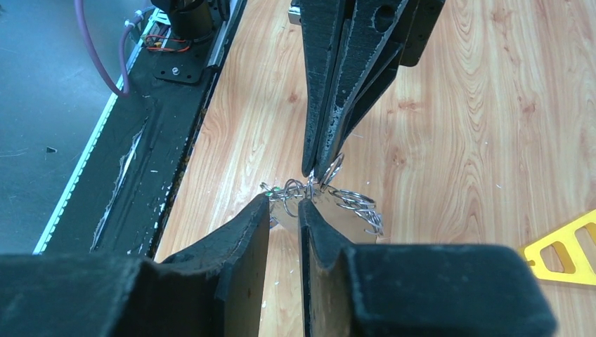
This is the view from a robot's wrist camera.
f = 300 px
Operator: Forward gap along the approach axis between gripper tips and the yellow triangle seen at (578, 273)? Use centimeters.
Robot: 4.5
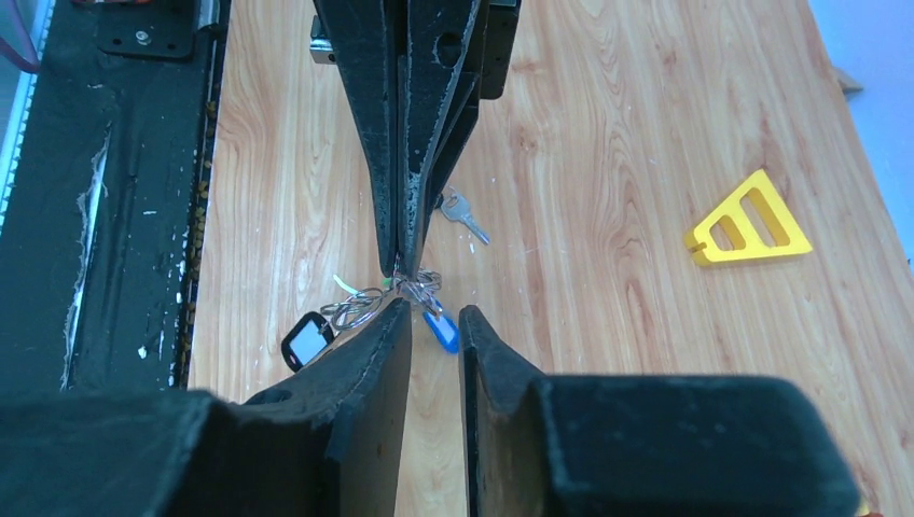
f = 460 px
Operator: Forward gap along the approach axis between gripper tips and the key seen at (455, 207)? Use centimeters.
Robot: 20.9
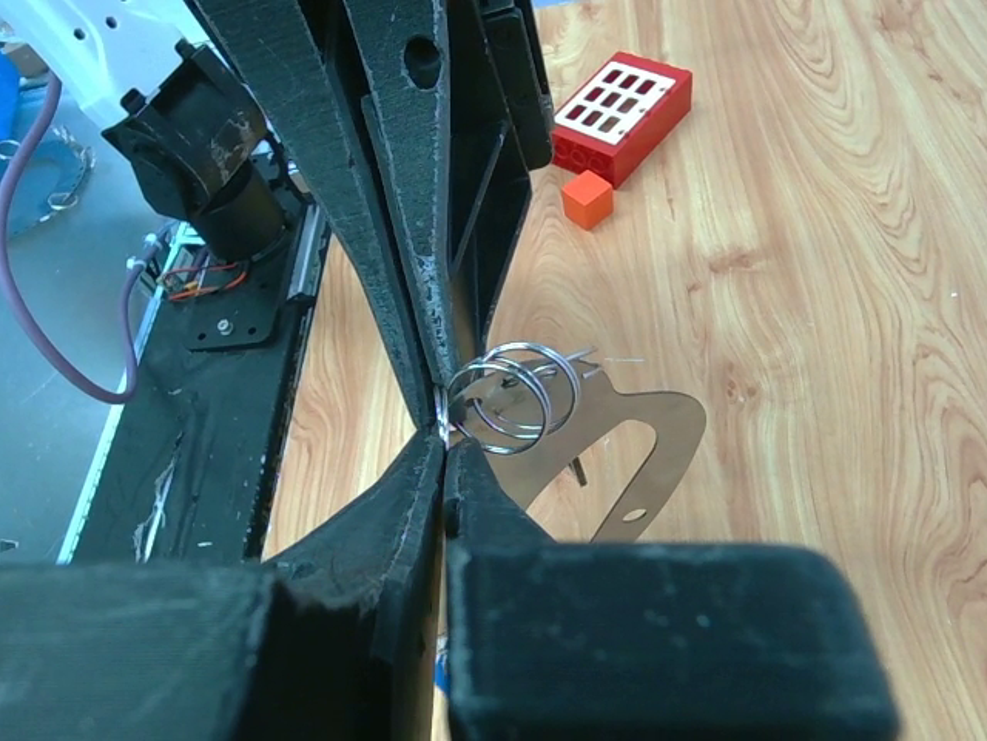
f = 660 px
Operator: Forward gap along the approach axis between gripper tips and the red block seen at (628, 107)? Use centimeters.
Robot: 35.4
